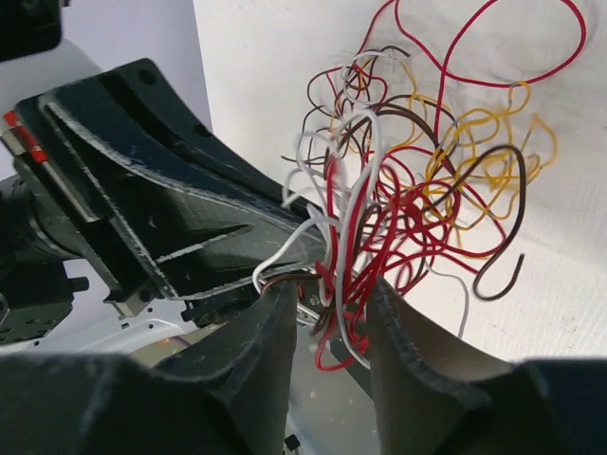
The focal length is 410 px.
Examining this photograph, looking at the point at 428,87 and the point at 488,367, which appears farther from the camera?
the point at 428,87

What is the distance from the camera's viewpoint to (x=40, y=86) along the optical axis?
0.576ft

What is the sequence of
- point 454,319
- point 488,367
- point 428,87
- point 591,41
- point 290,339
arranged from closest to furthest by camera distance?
point 488,367, point 290,339, point 591,41, point 428,87, point 454,319

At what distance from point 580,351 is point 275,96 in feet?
1.210

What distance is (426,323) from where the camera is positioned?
0.302ft

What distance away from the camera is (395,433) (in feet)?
0.255

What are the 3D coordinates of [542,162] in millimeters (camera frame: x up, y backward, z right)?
(35, -206, 126)

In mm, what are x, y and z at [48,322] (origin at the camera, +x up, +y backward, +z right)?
(-61, -273, -164)

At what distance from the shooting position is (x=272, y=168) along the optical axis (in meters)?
0.520

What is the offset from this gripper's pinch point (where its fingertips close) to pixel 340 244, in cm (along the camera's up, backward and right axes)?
(1.2, -0.1, 0.3)

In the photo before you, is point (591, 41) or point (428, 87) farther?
point (428, 87)

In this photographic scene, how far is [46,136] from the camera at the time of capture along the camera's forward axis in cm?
16.4

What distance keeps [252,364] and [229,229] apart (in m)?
0.107

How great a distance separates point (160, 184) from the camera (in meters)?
0.176

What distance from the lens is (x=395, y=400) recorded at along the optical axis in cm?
7.7

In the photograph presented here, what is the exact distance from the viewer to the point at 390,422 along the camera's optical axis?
0.083 m

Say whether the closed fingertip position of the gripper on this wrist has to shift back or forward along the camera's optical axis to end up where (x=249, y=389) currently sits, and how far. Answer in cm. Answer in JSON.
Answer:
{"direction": "back", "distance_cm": 8.4}

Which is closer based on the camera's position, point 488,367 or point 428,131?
point 488,367

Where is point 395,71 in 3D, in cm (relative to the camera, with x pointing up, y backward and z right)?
(10.9, -28.0, 6.5)

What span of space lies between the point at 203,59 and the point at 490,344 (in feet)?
1.835

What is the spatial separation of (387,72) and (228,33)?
30.4 centimetres

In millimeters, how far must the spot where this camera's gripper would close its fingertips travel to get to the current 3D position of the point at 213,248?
61

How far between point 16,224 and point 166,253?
0.314 ft

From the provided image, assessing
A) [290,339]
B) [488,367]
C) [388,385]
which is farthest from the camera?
[290,339]

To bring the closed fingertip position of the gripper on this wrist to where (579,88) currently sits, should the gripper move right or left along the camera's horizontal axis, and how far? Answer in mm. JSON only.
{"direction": "right", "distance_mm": 119}

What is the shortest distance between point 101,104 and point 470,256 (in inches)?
8.98

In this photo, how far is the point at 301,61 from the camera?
385mm
